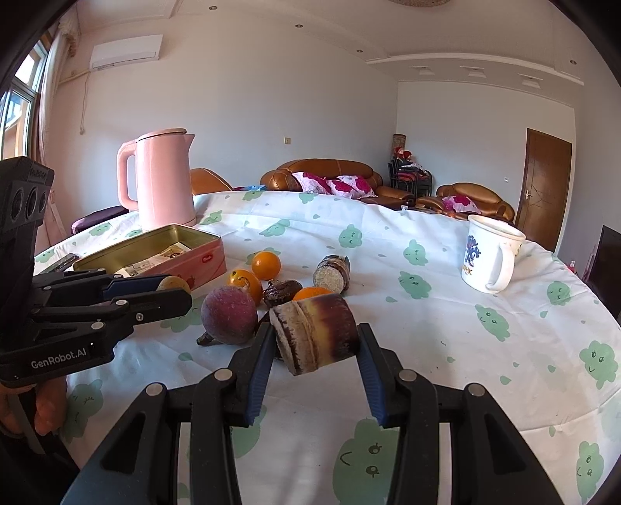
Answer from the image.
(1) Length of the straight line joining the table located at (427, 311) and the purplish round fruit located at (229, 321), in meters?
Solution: 0.203 meters
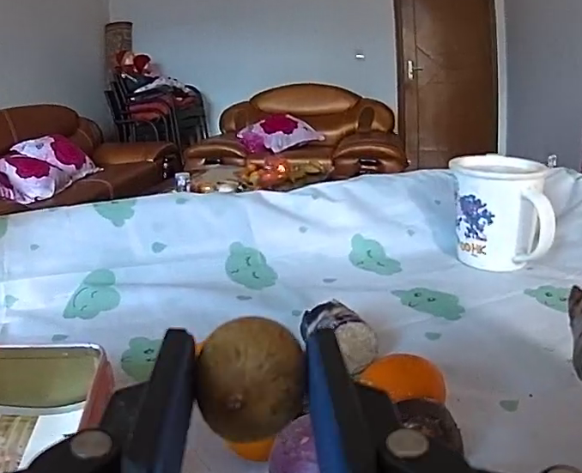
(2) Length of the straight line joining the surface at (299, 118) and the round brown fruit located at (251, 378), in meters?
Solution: 3.868 meters
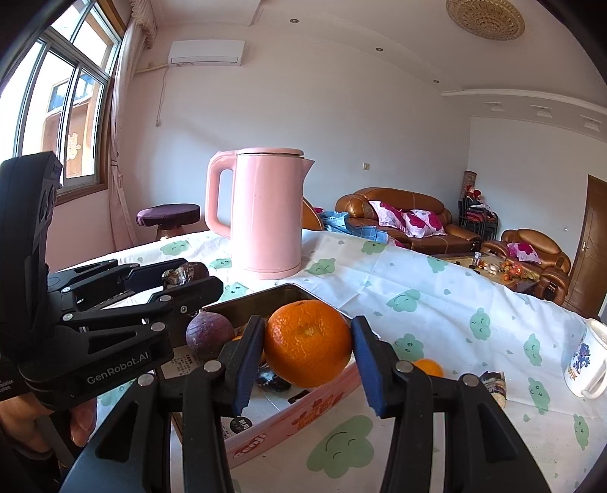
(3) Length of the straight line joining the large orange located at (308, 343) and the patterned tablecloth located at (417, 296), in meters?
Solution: 0.327 meters
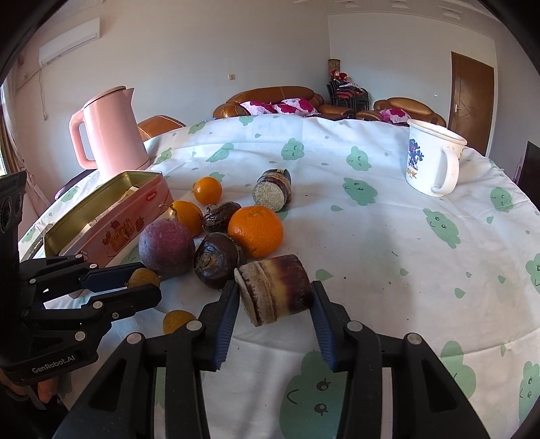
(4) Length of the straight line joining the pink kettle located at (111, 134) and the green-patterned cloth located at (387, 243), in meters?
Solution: 0.535 meters
